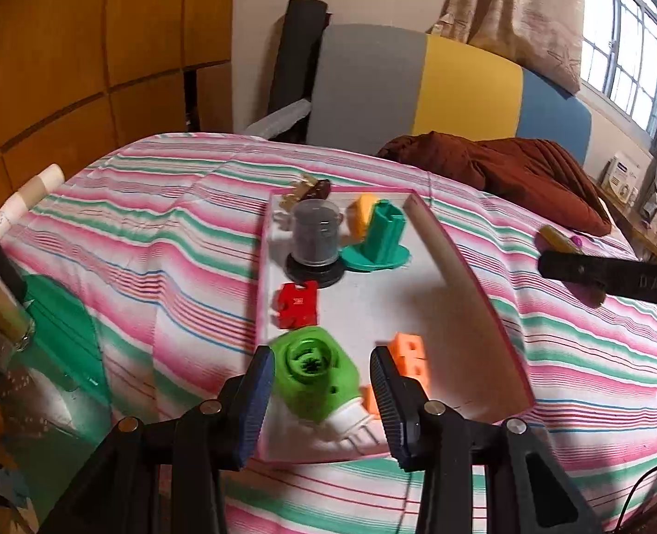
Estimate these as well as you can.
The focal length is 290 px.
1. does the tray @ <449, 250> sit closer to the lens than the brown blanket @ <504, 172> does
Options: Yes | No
Yes
